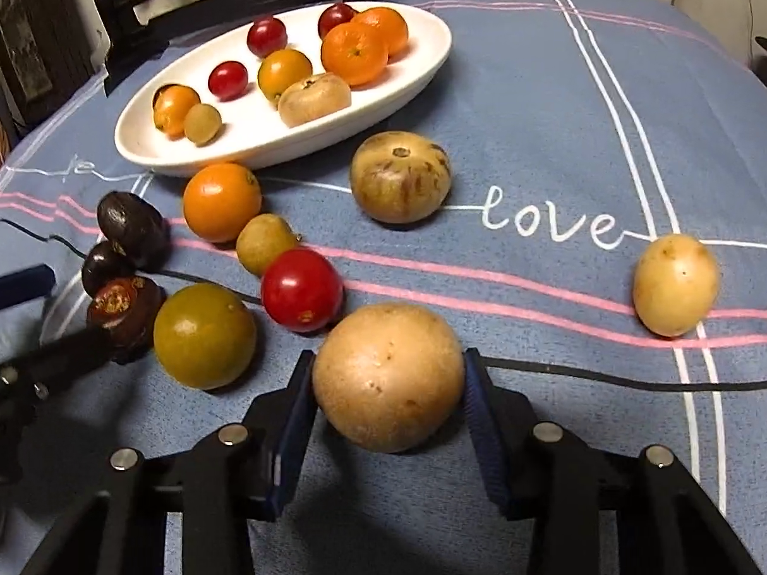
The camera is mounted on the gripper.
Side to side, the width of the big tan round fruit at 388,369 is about 43 mm.
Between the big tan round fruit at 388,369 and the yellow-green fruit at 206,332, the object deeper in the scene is the yellow-green fruit.
